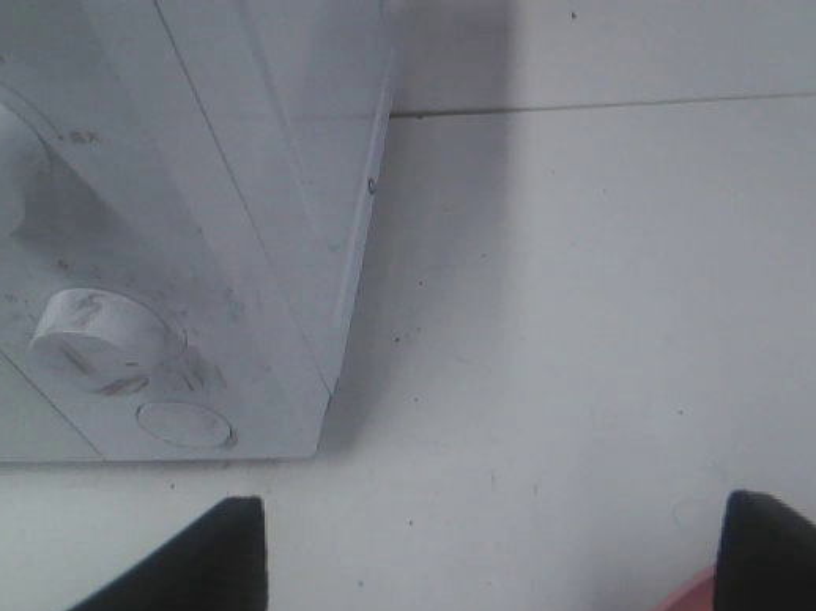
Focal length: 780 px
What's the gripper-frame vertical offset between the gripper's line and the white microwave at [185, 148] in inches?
Up 1.8 inches
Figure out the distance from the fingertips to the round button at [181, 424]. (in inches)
8.8 inches
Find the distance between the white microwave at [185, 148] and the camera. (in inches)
8.5 inches
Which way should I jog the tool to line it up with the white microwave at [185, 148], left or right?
Left
